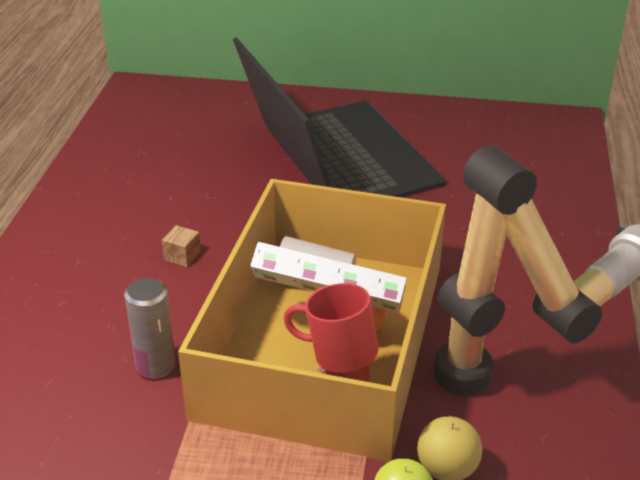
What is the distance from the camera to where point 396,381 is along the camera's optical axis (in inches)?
43.81

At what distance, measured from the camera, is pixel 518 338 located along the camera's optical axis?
134.6cm

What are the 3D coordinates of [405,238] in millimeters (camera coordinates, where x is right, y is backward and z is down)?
(126, -1440, -2)

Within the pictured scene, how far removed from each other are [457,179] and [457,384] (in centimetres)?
50.9

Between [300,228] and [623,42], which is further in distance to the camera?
[623,42]

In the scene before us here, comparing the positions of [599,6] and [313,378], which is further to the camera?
[599,6]

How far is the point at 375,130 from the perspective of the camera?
1768 mm

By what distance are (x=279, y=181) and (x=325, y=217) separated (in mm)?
87

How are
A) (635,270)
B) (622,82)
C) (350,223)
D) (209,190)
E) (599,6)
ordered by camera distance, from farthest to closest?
(622,82), (599,6), (209,190), (350,223), (635,270)

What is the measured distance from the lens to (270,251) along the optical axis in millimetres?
1275

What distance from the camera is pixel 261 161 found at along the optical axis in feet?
5.597

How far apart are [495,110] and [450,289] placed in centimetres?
73.7

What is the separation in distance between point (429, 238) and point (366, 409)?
37.4cm

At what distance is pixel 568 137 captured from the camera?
5.815ft

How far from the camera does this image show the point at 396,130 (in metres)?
1.769

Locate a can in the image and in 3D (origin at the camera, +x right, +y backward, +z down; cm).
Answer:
(150, 328), at (-21.2, -122.4, 11.1)

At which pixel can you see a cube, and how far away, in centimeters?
(181,246), 144.8 centimeters

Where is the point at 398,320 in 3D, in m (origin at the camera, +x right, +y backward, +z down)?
(0.110, -1.371, 0.113)

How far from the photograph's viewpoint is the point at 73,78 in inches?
147.06
